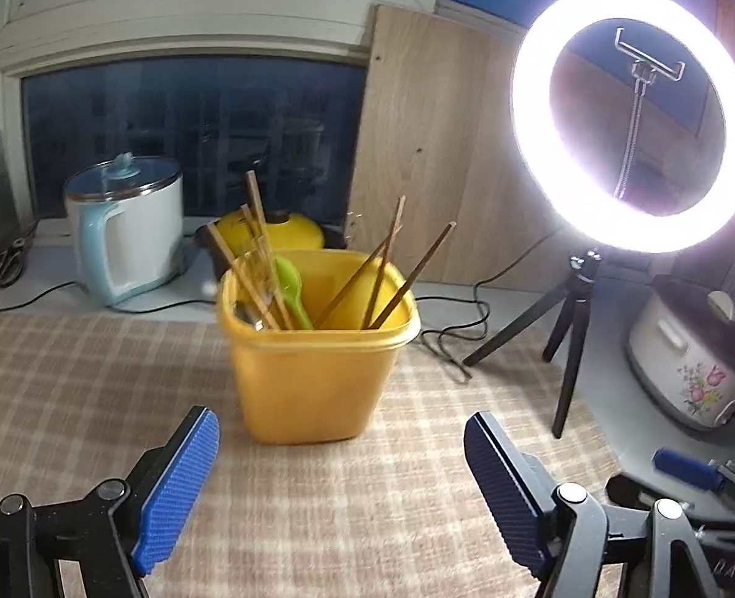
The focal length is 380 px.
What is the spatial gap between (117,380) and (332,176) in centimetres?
46.0

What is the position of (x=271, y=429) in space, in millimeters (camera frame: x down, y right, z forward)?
(109, -79, 299)

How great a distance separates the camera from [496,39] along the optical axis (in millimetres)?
442

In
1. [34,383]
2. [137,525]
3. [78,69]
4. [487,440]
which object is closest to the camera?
[137,525]

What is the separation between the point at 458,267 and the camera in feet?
2.016

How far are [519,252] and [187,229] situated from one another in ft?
1.875

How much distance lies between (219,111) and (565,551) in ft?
2.089

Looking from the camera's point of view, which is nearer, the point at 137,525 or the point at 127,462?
the point at 137,525

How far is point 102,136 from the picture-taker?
0.482 metres

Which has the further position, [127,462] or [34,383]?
[34,383]

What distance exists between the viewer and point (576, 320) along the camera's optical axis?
14.24 inches

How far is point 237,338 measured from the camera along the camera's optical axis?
0.759ft

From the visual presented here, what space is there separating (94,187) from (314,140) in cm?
34.8

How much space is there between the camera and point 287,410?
11.17 inches

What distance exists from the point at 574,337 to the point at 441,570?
26.7 cm

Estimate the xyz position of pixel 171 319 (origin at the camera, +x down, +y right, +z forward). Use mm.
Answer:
(24, -238, 418)

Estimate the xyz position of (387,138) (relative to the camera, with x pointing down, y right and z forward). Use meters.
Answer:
(-0.222, 0.030, 0.493)

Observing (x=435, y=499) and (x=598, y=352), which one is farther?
(x=598, y=352)

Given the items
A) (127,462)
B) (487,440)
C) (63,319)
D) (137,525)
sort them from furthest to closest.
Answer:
(63,319) → (127,462) → (487,440) → (137,525)

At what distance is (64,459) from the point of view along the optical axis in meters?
0.233

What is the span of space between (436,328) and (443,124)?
29.1 centimetres

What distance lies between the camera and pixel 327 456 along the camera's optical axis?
317 mm

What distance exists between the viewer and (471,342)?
500 mm
